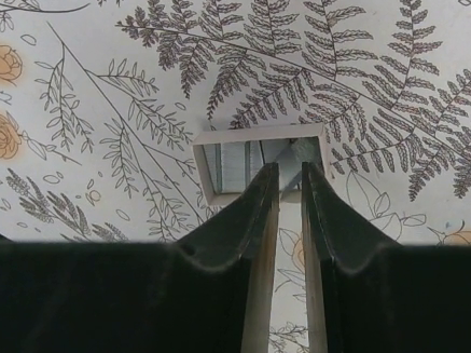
What's the distance from the claw tips to the small white box at [253, 135]? [m] 0.032 m
